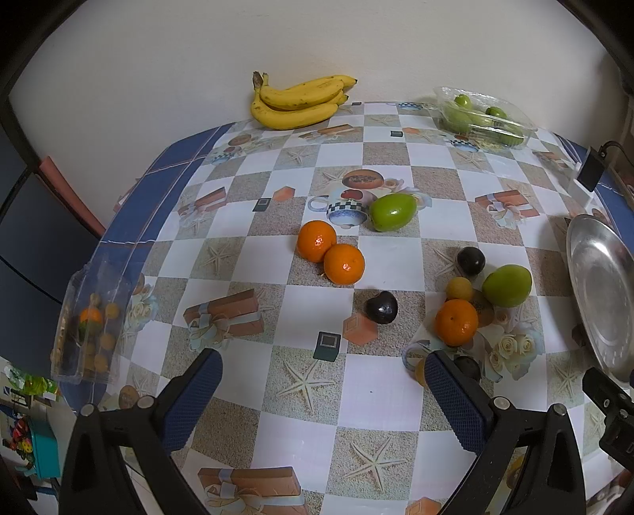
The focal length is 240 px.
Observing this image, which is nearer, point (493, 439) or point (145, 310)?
point (493, 439)

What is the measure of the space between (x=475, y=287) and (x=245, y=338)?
222 millimetres

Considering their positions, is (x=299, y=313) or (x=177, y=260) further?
(x=177, y=260)

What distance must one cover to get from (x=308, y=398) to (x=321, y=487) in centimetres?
8.0

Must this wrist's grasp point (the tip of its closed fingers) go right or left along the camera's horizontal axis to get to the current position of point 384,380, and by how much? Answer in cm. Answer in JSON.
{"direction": "right", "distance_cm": 5.0}

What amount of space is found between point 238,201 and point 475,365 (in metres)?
0.332

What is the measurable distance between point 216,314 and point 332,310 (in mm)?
121

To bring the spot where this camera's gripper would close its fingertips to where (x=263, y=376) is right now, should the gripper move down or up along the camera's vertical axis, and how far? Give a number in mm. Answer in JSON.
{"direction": "down", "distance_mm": 49}

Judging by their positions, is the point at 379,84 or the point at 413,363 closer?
the point at 413,363

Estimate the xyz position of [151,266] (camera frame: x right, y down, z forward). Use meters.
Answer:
(-0.247, -0.018, 0.292)

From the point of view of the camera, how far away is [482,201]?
0.238 metres

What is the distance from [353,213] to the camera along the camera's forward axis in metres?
0.262

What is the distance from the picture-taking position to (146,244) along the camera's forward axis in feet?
1.048

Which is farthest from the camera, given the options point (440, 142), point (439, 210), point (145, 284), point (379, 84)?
point (379, 84)

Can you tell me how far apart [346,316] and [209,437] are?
0.565ft

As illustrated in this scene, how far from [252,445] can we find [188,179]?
0.439 meters

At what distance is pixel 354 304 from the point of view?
212 millimetres

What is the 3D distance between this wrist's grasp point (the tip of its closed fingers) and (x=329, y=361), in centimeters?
7.0

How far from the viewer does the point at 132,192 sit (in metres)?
0.445

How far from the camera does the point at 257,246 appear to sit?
0.873 feet

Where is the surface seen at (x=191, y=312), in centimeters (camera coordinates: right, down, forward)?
(-14.3, 3.7, 24.0)

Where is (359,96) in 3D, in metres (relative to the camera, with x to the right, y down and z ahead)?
(0.080, -0.386, 0.406)

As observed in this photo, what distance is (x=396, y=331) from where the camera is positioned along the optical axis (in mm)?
193

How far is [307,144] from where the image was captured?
13.75 inches

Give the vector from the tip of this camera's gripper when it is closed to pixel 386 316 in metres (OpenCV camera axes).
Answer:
(0.051, -0.005, 0.056)

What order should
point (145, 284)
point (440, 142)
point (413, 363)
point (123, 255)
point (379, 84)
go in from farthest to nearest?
point (379, 84) → point (123, 255) → point (440, 142) → point (145, 284) → point (413, 363)

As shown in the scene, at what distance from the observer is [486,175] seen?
0.842 ft
